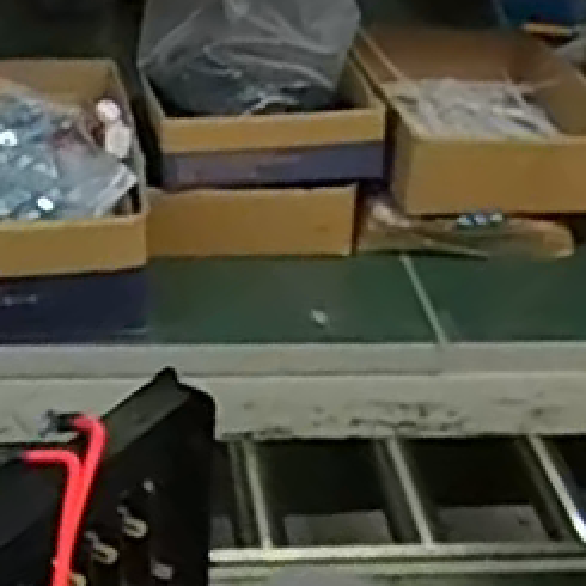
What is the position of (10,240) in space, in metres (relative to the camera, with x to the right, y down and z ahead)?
(-0.143, -0.027, 0.685)

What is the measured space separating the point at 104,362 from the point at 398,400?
0.161m

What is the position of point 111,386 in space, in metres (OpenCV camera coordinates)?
(-0.096, 0.049, 0.721)

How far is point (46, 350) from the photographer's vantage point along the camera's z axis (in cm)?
71.1

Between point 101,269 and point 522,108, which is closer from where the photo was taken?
point 101,269

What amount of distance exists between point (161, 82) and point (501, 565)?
0.586 meters

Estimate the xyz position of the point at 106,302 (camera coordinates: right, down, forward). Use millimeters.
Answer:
(-97, 5, 706)

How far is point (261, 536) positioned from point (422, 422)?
0.559m

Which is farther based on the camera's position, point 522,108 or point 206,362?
point 522,108

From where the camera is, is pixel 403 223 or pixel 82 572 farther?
pixel 403 223

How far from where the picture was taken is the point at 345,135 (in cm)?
79.1

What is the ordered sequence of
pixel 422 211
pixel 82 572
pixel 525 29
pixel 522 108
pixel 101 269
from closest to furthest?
1. pixel 82 572
2. pixel 101 269
3. pixel 422 211
4. pixel 522 108
5. pixel 525 29

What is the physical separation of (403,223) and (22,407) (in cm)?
25.1

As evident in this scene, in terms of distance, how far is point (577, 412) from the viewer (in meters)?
0.762

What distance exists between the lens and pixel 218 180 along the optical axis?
0.787m

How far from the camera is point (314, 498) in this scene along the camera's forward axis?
69.46 inches

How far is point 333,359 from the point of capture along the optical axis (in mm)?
739

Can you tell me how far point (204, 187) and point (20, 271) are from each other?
0.139m

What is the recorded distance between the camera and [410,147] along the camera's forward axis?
0.777 metres

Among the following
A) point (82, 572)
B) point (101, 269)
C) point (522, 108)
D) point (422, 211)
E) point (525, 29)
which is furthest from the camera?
point (525, 29)

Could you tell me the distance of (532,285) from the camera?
81.0 cm

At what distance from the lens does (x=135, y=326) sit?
2.336 ft

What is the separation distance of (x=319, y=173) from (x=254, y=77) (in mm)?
76
